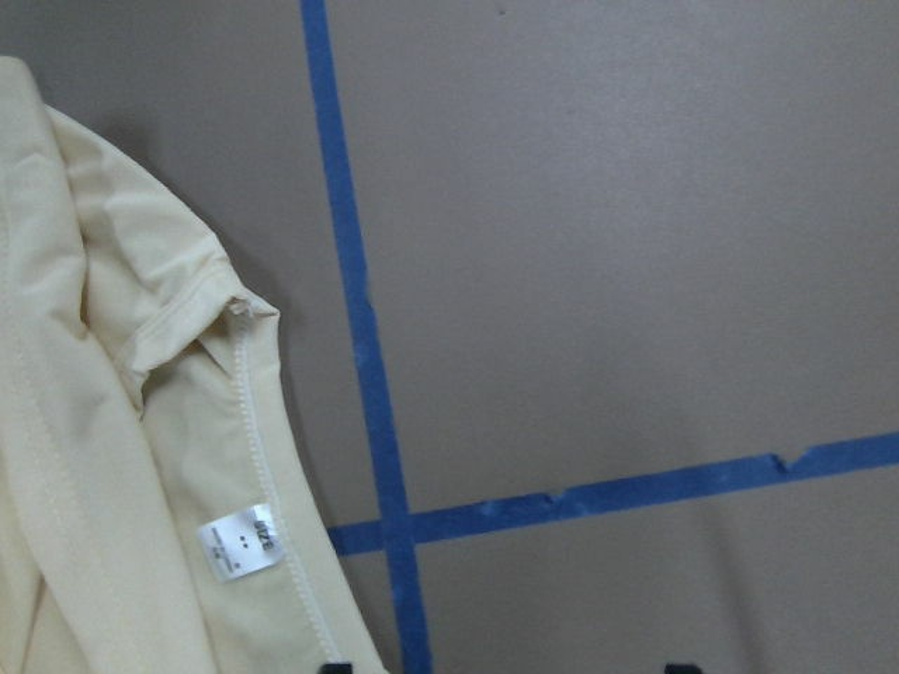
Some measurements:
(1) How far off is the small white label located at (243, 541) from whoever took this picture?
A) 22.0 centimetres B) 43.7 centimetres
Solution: A) 22.0 centimetres
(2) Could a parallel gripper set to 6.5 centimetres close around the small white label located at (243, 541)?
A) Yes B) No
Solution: A) Yes
